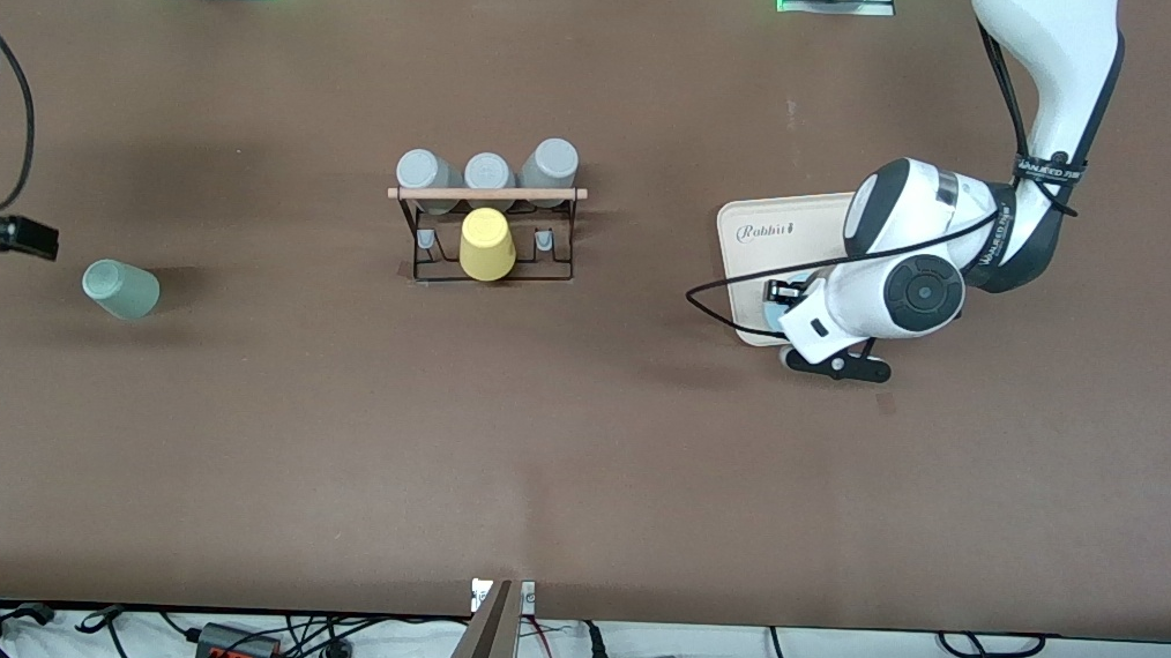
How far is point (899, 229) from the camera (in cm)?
69.5
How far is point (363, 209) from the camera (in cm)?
114.3
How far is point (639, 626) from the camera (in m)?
0.959
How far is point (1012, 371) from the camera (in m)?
1.063
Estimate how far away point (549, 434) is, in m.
1.032
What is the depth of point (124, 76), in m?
1.218
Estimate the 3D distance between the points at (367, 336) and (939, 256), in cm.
72.7
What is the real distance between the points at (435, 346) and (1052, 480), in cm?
85.7
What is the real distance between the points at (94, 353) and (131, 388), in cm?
7.6
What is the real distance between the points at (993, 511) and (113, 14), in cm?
152.8
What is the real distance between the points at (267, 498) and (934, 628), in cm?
87.9
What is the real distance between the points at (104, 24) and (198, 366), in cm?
61.9
